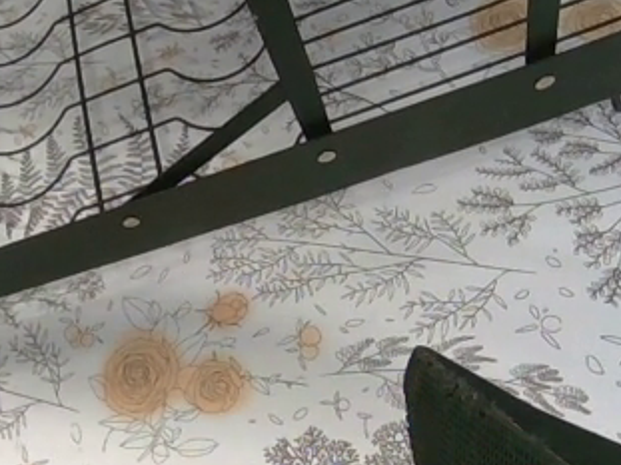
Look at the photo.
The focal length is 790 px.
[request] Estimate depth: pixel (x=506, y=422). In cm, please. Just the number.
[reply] 10.7
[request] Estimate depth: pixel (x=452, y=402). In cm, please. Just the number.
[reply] 12.4
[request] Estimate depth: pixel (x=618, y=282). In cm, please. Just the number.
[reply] 36.3
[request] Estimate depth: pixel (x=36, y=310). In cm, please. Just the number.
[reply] 41.6
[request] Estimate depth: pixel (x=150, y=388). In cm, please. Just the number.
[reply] 38.3
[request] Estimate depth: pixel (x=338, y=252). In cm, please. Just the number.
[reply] 39.5
